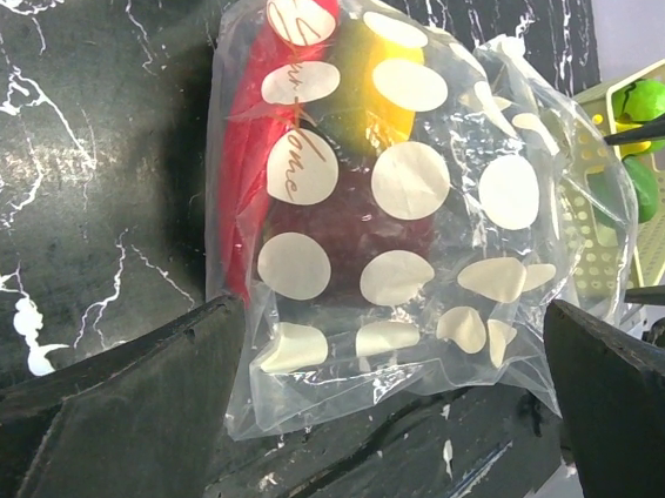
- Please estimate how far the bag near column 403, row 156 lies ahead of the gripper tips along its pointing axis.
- Close to 2.6 inches.
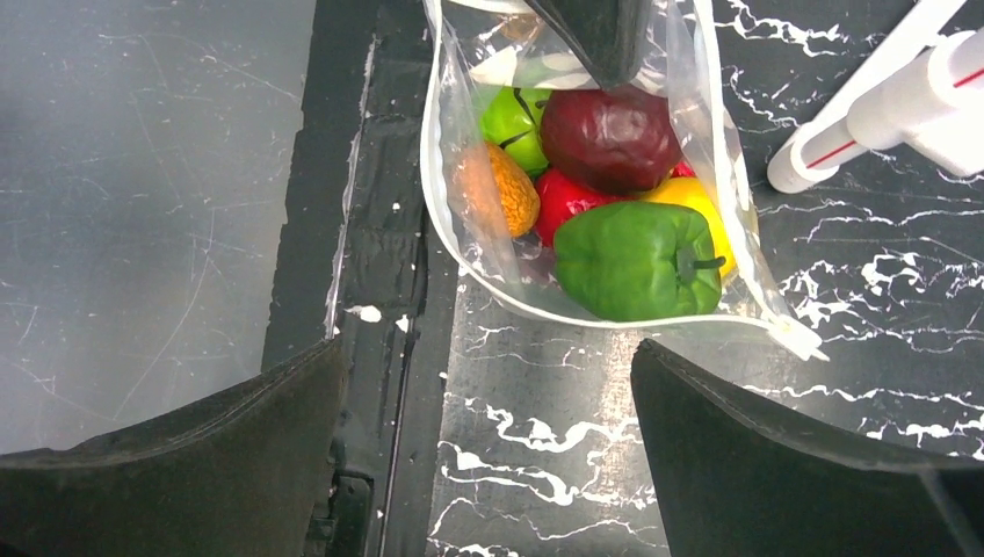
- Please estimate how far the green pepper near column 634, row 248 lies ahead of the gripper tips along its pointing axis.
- Close to 3.6 inches.
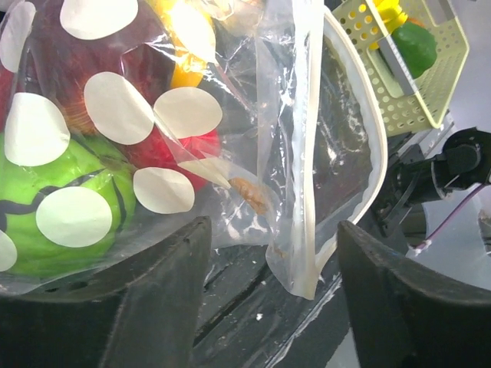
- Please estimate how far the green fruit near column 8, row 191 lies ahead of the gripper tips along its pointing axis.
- Close to 0.2 inches.
